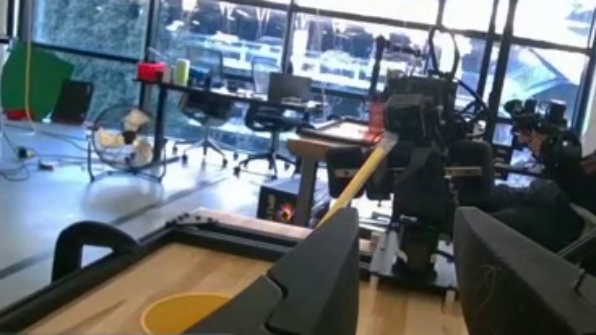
Which is more close to camera, the point at 226,69 or the point at 75,208? Return JSON.
Answer: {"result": "point at 75,208"}
Depth reading at the point at 41,67, in meters? Return JSON.
Answer: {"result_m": 4.65}
From this vantage point, how far off is the point at 129,91, in meters? Return JSON.
Answer: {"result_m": 4.91}
What depth does the camera see the point at 4,103 at, in meters? Return JSON.
Answer: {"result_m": 4.61}
Distance of the point at 229,26 from the lens, in meters? Return JSON.
Answer: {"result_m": 4.67}
